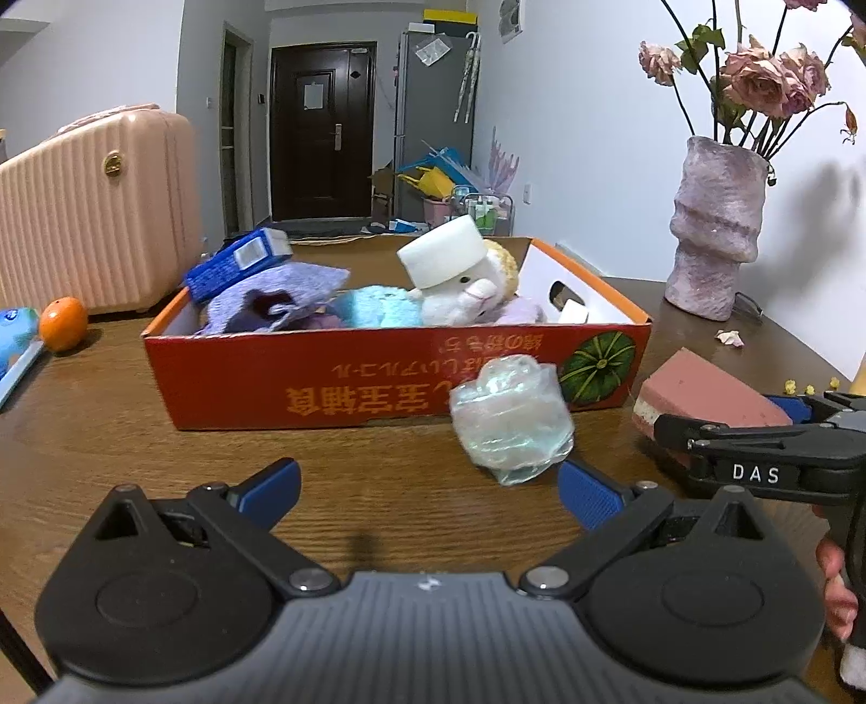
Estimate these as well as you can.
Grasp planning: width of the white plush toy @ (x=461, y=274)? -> 67 millimetres.
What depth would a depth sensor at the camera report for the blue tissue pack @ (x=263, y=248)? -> 254 millimetres.
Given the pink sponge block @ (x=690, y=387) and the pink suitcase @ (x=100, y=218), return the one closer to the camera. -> The pink sponge block.
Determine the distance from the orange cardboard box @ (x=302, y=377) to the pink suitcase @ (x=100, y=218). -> 339 millimetres.
